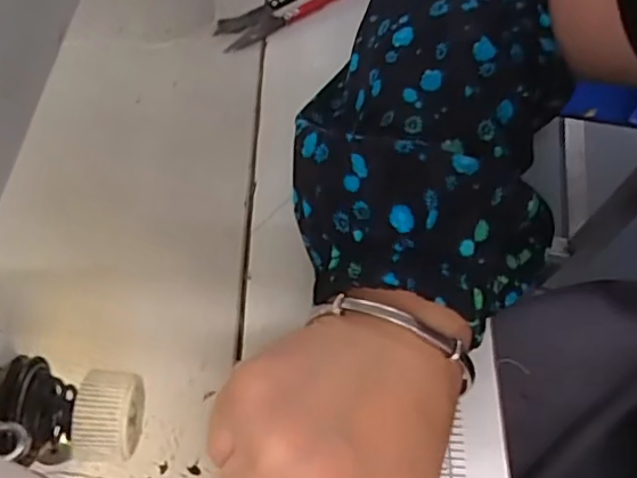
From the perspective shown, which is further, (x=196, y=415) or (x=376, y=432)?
(x=196, y=415)

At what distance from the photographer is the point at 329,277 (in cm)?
24.4

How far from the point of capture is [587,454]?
16.04 inches

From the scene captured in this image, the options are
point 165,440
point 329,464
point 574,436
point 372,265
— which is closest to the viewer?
point 329,464

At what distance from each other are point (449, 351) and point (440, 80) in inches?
4.39

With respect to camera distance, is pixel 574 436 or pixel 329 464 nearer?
pixel 329 464

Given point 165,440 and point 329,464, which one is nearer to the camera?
point 329,464

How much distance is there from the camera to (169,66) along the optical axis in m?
0.34

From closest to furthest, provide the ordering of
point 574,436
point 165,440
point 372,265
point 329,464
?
1. point 329,464
2. point 372,265
3. point 165,440
4. point 574,436

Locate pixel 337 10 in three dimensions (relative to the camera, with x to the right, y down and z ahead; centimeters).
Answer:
(1.1, -13.5, 37.0)

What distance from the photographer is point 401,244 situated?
234 millimetres

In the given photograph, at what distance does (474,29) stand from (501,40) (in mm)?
16

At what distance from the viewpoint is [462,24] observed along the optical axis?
268mm

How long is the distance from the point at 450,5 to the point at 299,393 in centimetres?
17.7

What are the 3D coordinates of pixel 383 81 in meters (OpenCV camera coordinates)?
(0.028, -0.068, 0.276)

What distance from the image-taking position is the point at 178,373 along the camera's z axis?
0.887 feet

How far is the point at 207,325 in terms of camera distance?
0.28 meters

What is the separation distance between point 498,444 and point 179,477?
0.13 m

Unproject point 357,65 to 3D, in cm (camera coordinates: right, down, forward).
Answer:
(1.9, -8.5, 31.0)

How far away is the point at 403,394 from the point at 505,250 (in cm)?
7.5

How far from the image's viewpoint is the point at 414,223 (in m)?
0.24

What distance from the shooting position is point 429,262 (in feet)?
0.77

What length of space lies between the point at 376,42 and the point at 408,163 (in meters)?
0.08
